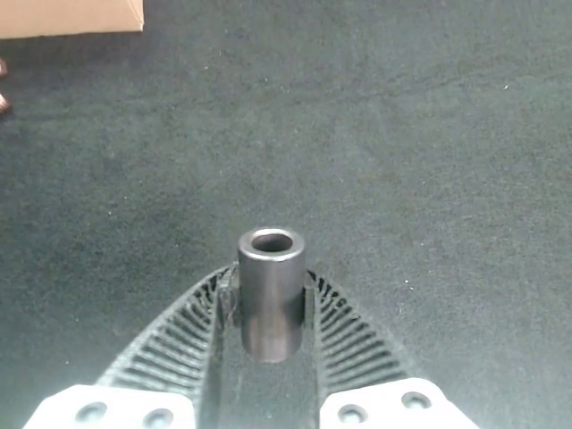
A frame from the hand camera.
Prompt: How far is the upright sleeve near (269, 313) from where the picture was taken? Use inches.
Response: 4.6 in

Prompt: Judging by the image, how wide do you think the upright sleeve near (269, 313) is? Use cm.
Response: 1.9 cm

